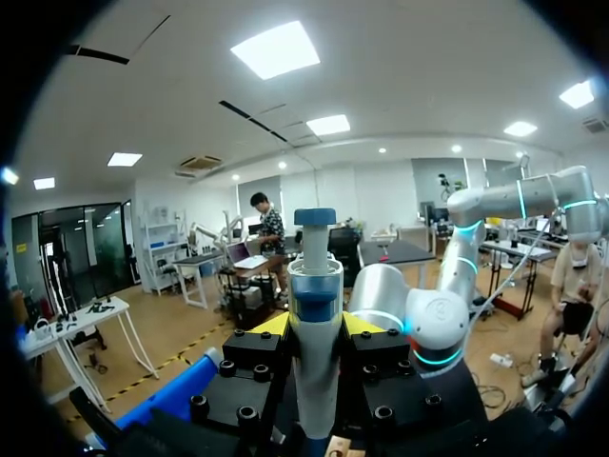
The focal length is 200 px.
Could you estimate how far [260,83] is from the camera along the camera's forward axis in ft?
5.078

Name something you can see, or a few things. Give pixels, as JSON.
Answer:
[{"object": "blue plunger cap", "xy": [315, 217]}]

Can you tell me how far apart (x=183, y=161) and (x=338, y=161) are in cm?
362.5

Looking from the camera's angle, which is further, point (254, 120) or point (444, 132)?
point (444, 132)

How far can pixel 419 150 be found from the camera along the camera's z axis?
12.851 ft

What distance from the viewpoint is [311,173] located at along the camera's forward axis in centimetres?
540.8

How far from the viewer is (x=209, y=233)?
2.537m

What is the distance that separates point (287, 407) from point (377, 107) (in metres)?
3.053

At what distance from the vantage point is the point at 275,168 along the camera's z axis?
494.5cm

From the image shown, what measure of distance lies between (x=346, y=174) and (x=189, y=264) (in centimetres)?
427.2

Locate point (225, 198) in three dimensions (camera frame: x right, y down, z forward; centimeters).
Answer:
(-284.9, -126.0, 592.7)

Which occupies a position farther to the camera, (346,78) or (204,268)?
(204,268)

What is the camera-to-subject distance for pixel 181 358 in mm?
1436

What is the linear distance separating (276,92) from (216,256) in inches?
100.22

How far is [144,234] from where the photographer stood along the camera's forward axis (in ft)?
10.781

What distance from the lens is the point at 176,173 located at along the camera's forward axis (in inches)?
139.91

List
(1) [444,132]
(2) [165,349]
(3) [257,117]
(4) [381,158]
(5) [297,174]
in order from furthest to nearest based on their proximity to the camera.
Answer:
(5) [297,174] → (4) [381,158] → (1) [444,132] → (3) [257,117] → (2) [165,349]

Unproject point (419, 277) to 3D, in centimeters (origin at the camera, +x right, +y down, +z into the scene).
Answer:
(100.6, 38.0, 173.2)
